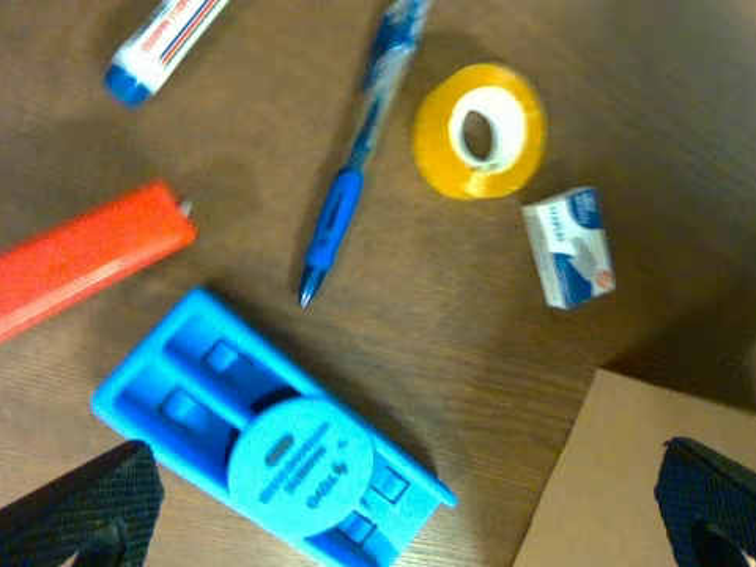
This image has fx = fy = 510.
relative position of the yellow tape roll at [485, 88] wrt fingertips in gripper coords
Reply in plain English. Should be 3.0 cm to the right, 5.2 cm up and 15.6 cm forward.
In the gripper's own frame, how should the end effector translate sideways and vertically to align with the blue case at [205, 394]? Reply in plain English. The in-plane displacement from the gripper axis to the blue case at [205, 394] amounts to 7.2 cm to the left and 3.9 cm down.
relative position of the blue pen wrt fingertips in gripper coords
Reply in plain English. Should be 0.8 cm to the left, 6.8 cm up and 15.6 cm forward.
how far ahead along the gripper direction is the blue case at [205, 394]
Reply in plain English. Roughly 7.1 cm.
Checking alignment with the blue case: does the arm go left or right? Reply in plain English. Hmm, left.
